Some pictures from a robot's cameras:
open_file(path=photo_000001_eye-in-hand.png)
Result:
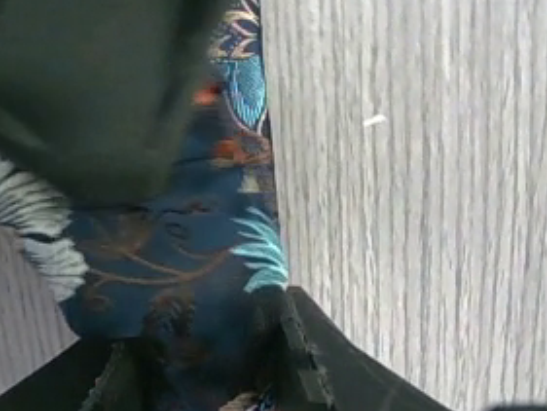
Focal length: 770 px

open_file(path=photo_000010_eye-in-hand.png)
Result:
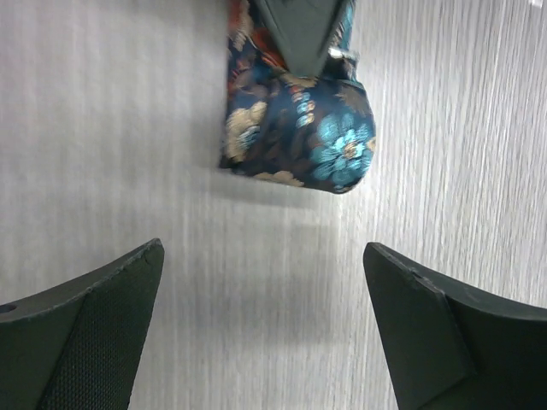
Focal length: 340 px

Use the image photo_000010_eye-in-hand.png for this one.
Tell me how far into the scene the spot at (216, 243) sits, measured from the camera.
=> Roughly 17.8 centimeters from the viewpoint.
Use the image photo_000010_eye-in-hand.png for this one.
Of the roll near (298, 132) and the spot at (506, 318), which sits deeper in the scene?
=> It would be the roll near (298, 132).
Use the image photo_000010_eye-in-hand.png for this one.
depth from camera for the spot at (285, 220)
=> It's roughly 18.1 centimeters from the lens.
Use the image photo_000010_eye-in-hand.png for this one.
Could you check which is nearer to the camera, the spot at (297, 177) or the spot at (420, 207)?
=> The spot at (297, 177), it seems.
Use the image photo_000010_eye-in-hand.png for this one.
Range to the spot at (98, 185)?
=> Roughly 16.9 centimeters.
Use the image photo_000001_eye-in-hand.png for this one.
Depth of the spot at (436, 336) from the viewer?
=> Approximately 16.9 centimeters.
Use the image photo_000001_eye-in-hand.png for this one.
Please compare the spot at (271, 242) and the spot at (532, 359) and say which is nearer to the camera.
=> That's the spot at (271, 242).
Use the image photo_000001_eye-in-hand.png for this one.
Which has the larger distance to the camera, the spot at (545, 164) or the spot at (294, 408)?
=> The more distant is the spot at (545, 164).
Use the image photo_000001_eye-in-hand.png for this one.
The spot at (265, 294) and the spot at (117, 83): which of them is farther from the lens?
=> Farther: the spot at (265, 294)
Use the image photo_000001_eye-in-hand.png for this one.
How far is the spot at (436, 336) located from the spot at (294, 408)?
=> Looks like 7.4 centimeters.
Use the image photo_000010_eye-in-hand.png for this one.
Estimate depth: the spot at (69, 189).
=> The spot at (69, 189) sits about 16.8 centimeters away.
